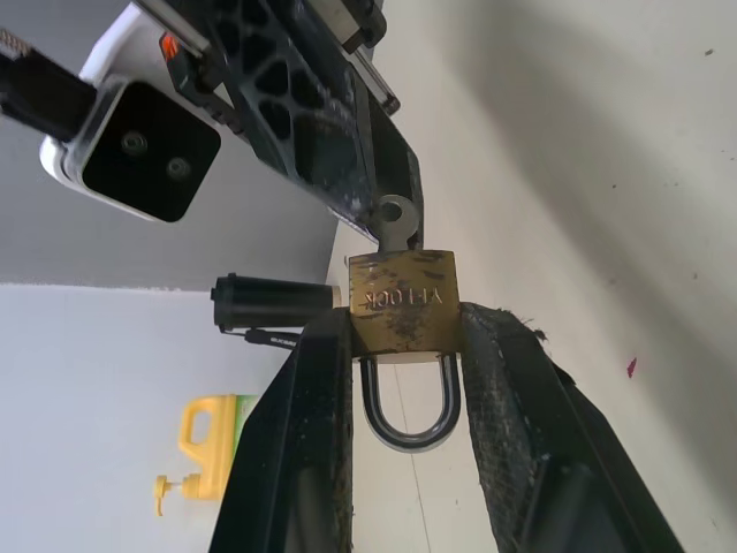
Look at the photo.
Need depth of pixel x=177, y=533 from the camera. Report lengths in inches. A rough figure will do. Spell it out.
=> twenty-five inches
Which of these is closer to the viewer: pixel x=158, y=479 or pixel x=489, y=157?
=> pixel x=489, y=157
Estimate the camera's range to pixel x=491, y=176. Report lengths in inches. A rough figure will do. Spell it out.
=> ten inches
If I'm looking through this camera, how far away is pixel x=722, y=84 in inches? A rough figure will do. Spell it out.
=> five inches
